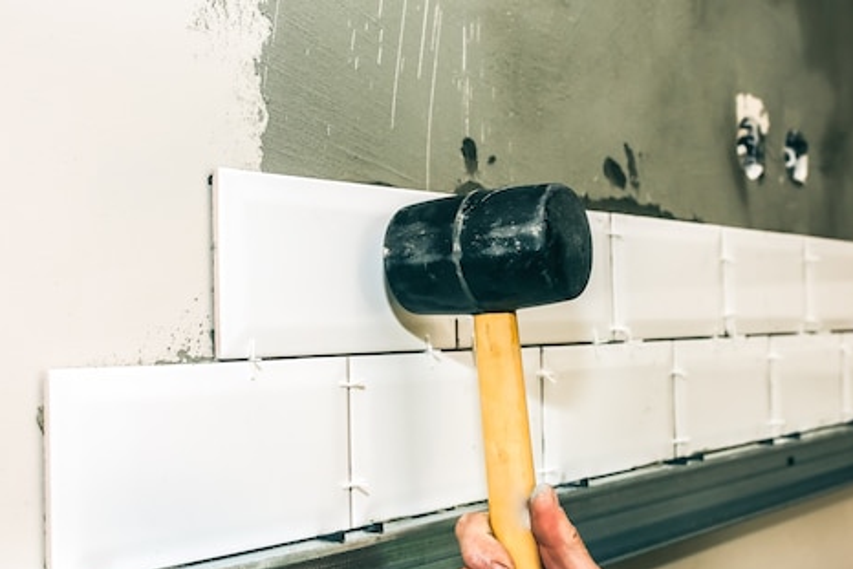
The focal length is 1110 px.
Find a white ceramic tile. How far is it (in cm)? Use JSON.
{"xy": [189, 461], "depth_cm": 62.3}
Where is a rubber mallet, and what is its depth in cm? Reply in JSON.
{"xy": [491, 288], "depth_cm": 63.3}
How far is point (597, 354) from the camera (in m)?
0.861
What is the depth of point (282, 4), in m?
0.673
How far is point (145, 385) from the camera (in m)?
0.608
